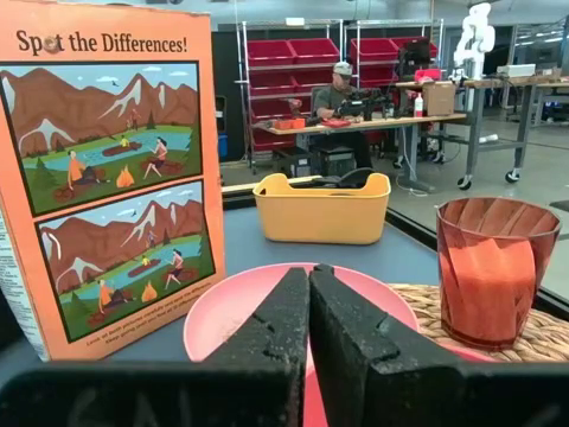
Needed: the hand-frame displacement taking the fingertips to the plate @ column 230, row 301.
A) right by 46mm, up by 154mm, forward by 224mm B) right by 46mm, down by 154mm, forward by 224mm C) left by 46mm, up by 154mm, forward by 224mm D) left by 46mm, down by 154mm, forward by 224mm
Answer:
D
